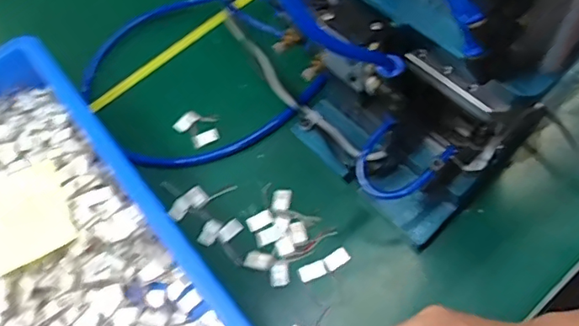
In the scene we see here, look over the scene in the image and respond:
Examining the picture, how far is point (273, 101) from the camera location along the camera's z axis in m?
0.49

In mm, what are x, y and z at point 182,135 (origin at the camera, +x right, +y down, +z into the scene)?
(-103, -29, 504)

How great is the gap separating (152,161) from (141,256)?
0.09 m

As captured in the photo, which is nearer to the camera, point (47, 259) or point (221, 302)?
point (221, 302)

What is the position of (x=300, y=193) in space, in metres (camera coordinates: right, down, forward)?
(0.009, 0.023, 0.463)

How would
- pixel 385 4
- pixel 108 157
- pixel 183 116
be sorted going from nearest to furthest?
pixel 385 4
pixel 108 157
pixel 183 116

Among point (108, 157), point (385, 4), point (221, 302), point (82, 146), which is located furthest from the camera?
point (82, 146)

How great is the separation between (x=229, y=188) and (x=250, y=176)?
21 millimetres

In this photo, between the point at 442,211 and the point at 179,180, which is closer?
the point at 442,211

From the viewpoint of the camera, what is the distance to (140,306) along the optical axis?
43.7cm

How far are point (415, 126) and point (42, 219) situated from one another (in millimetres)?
303

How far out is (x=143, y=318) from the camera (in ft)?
1.40

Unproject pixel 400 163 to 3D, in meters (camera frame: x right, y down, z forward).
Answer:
(0.091, -0.002, 0.443)

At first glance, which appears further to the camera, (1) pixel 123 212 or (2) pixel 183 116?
(2) pixel 183 116

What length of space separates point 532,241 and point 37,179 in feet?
1.37

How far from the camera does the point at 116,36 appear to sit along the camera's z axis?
0.52m

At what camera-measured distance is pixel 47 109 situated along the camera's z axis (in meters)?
0.49

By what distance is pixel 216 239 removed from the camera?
45.7 centimetres

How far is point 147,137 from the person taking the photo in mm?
505

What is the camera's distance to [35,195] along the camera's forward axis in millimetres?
430

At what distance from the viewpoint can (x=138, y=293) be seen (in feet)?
1.45

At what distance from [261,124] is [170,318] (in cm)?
17.8
